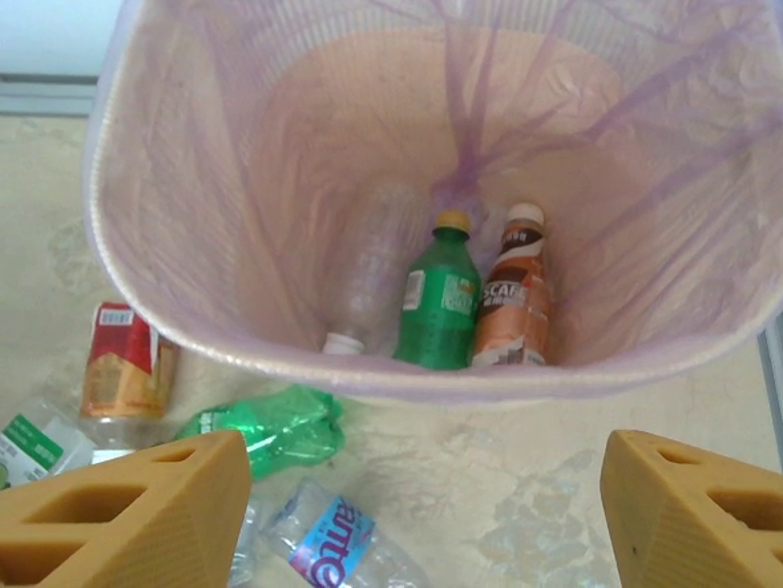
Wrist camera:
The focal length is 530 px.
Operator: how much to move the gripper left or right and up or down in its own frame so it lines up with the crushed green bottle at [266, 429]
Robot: Move the gripper 11.7 cm left and 20.6 cm down.
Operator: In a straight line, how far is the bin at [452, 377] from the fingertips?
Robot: I estimate 5.6 cm.
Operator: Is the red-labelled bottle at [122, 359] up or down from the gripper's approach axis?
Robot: For pointing at the red-labelled bottle at [122, 359], the required vertical shift in the gripper's frame is down.
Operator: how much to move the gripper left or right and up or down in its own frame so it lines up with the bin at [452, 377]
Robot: To center the bin at [452, 377] on the tool axis, the gripper moves 0.7 cm right and 2.3 cm down.
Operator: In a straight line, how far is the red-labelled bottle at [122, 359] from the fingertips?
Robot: I estimate 38.3 cm.
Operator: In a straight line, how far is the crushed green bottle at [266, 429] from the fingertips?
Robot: I estimate 32.1 cm.
